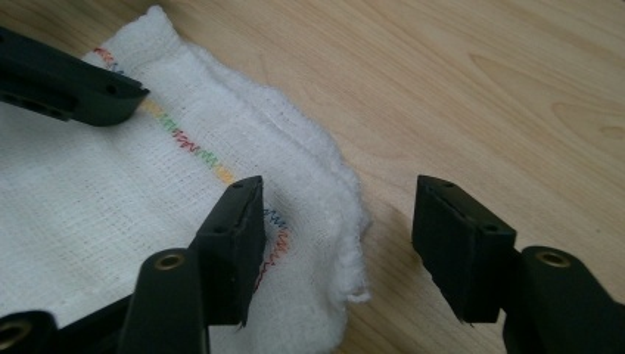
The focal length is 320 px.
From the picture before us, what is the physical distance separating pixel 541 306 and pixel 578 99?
4.77 inches

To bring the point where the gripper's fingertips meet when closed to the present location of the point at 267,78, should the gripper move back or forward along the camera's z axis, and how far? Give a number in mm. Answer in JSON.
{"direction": "forward", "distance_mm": 25}

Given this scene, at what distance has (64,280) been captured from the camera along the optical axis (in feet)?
0.28

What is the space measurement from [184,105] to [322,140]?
46 mm

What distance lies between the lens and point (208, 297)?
65 mm

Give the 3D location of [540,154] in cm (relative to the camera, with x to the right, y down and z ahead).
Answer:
(8.9, -0.9, 12.4)

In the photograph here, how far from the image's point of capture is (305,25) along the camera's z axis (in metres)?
0.15

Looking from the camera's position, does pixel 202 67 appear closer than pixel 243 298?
No

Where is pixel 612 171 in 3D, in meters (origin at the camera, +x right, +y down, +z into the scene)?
(0.114, -0.002, 0.121)

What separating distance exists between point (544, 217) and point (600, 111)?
0.188ft

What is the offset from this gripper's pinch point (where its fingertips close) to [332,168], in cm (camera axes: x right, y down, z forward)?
(-0.3, -0.9, -1.5)

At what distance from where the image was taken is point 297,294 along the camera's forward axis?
8.1 centimetres

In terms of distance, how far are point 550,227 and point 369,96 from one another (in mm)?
82

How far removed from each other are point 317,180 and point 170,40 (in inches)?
2.85

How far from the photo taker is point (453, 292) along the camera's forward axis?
73 millimetres

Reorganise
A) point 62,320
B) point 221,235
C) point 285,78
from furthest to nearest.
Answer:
point 285,78
point 62,320
point 221,235

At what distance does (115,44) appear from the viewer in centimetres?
10.3

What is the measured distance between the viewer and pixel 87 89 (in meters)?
0.10

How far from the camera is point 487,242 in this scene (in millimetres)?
64

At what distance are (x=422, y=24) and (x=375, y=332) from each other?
0.13 meters

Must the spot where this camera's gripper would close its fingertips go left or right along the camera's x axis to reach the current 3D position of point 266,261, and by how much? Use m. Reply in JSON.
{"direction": "left", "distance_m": 0.021}

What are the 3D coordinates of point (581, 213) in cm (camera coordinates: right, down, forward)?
(9.7, 1.3, 11.5)

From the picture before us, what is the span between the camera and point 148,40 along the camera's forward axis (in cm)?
10.6

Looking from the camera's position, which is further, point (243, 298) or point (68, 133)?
point (68, 133)

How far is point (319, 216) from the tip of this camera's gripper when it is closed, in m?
0.03

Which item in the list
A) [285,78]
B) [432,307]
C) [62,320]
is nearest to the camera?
[62,320]
